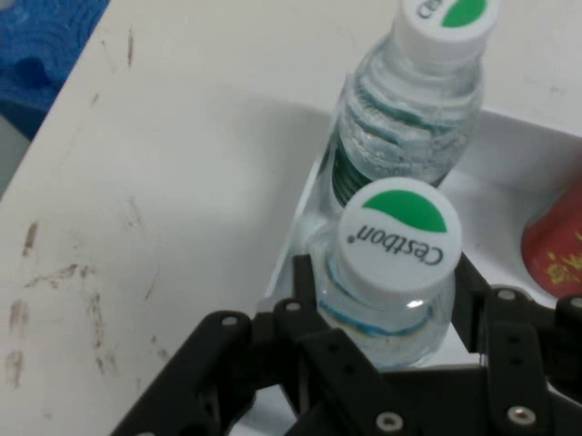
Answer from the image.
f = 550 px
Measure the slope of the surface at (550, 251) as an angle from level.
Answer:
89 degrees
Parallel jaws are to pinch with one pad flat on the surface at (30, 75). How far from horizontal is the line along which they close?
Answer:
14 degrees
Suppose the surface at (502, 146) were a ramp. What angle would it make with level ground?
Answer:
90 degrees
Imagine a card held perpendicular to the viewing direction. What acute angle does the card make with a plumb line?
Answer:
72 degrees
